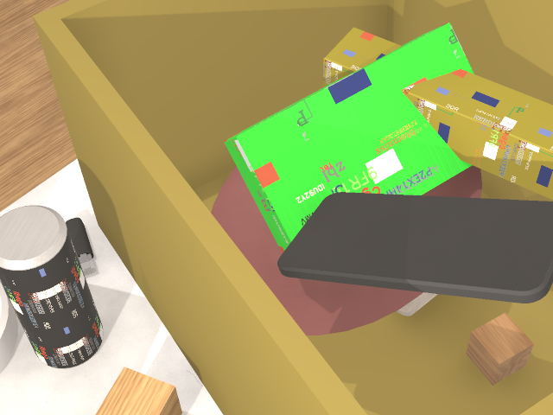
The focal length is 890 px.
Depth reading at the box seen at <351, 137>?
57.7 centimeters.
Identify whichever of the spot at pixel <533, 340> and the phone seen at <428, 245> lies farther from the camera.
The spot at pixel <533, 340>.
Find the distance between the block seen at <498, 348> and the camera.
62.4 centimeters.
What depth would a depth sensor at the camera report for the plug seen at <81, 245>?
72.4 centimeters.
Say which is nearer to the lens: the spot at pixel <1, 202> or the spot at pixel <275, 207>.
The spot at pixel <275, 207>.
So how far away from us is the spot at pixel <42, 321> in this picture?
61.1 centimeters.
Tell me the distance from the viewpoint to the spot at pixel <366, 63>.
60.4 centimeters.
Say which is nearer to the lens: the spot at pixel <205, 226> or the spot at pixel <137, 44>.
The spot at pixel <205, 226>.
